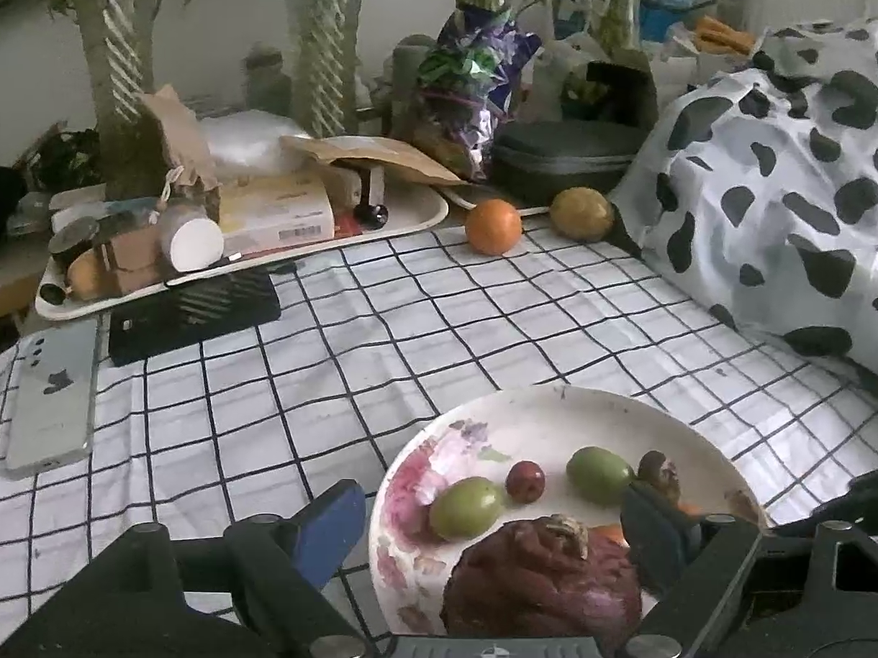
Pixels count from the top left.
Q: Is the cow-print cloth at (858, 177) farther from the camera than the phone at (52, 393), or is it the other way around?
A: The cow-print cloth is the more distant one.
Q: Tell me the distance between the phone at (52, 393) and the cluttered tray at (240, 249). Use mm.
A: Best guess: 217mm.
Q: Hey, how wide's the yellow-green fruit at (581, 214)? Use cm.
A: It measures about 6.7cm.
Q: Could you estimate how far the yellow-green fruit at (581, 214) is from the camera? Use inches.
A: 20.0in.
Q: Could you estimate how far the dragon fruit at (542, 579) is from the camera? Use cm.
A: It's 17.5cm away.
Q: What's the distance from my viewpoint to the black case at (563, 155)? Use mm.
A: I'd estimate 523mm.
